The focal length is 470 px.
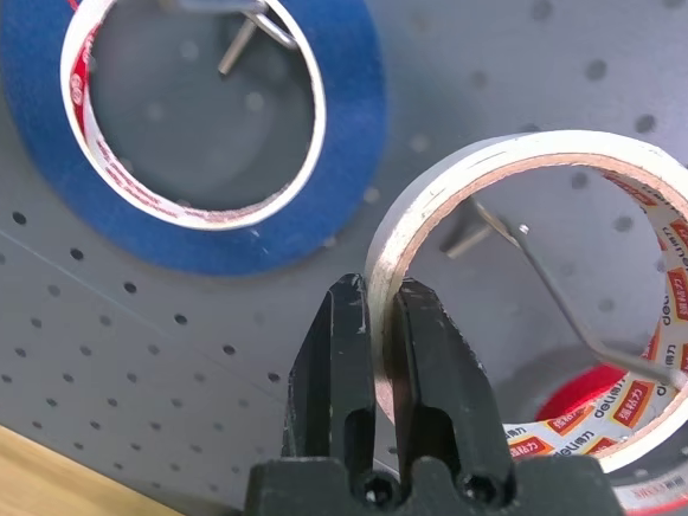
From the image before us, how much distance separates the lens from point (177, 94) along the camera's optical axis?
0.15 metres

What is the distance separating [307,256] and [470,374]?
10.6 cm

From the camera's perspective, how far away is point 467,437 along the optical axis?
7.1 cm

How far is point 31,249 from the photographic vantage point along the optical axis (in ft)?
0.64

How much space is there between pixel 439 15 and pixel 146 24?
0.09m

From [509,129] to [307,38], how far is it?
0.07 meters

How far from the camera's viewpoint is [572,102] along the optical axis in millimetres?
150

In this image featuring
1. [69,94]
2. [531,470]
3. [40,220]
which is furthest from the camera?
[40,220]

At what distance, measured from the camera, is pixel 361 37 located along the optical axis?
13.8 centimetres

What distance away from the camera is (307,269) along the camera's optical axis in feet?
0.61

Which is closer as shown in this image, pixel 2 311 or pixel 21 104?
pixel 21 104

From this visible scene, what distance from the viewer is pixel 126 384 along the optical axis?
0.754 feet

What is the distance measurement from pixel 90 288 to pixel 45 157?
0.216ft

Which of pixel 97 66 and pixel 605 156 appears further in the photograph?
pixel 97 66

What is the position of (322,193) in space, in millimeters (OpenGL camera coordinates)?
(-7, 22, -159)

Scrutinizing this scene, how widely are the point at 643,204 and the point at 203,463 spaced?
241mm

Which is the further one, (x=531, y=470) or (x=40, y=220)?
(x=40, y=220)

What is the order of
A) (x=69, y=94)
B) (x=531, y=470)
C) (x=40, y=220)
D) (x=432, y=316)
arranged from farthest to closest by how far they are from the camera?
(x=40, y=220)
(x=69, y=94)
(x=432, y=316)
(x=531, y=470)

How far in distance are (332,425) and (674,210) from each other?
0.09m

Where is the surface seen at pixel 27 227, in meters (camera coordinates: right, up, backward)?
(-0.130, 0.012, -0.190)

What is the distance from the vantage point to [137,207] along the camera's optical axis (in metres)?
0.17

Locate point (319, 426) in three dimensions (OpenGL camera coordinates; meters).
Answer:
(-0.004, -0.027, -0.075)

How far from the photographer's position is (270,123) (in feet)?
0.52
